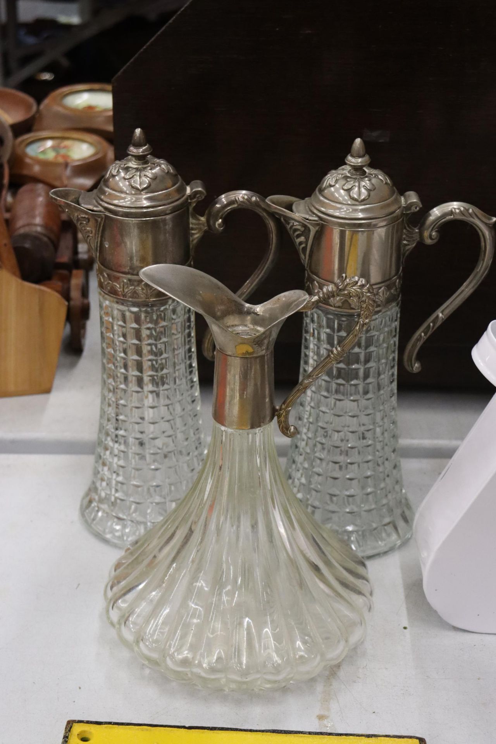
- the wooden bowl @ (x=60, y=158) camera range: 53.0 inches
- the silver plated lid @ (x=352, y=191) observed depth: 34.3 inches
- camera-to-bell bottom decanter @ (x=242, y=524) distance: 33.7 inches
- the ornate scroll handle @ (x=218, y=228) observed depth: 36.1 inches
